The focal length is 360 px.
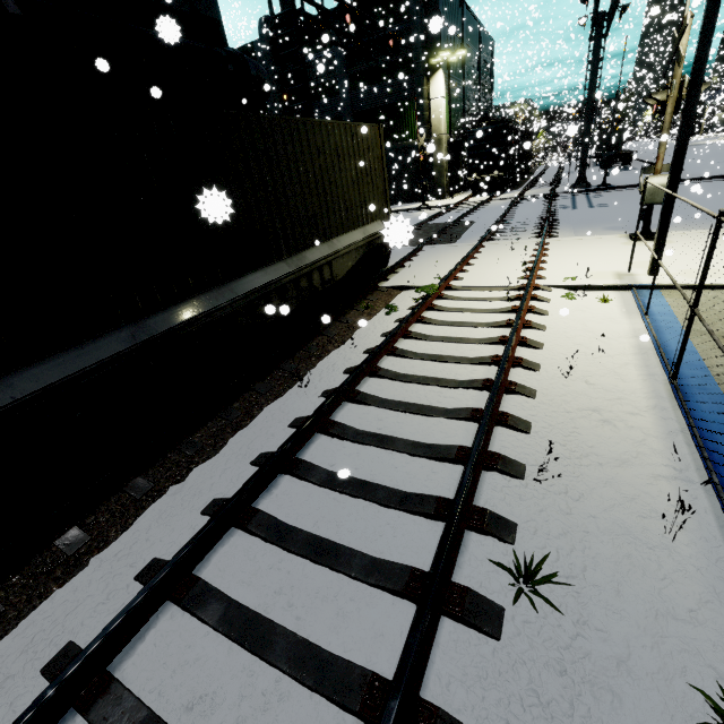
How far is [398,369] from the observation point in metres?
6.11

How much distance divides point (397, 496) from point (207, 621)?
191cm

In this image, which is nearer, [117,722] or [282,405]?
[117,722]

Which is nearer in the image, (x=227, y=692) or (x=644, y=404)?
(x=227, y=692)

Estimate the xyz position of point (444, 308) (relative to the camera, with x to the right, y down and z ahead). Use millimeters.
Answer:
(1864, -1221, 8227)

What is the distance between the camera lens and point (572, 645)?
2.48 m

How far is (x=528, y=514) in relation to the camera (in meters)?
3.34

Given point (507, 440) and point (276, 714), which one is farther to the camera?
point (507, 440)

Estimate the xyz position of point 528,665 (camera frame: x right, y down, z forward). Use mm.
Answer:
(1100, 2003, 2387)

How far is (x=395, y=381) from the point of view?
577 centimetres

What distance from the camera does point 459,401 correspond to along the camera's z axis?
5047 millimetres

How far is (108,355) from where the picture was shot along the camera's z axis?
13.9 feet

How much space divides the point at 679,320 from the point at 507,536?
19.2ft

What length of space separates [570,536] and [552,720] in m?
1.36

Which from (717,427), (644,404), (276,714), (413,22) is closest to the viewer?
(276,714)

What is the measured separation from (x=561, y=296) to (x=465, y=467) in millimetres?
6026

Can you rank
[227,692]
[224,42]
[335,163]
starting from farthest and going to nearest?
1. [224,42]
2. [335,163]
3. [227,692]

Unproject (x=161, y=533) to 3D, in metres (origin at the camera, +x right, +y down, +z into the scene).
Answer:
(-2.10, 1.79, 3.78)

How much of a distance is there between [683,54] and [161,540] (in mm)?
13897

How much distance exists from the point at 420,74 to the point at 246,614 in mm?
34440

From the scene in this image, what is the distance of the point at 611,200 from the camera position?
1989 cm

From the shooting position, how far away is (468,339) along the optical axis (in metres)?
6.65

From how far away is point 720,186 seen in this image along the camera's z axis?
1908 centimetres
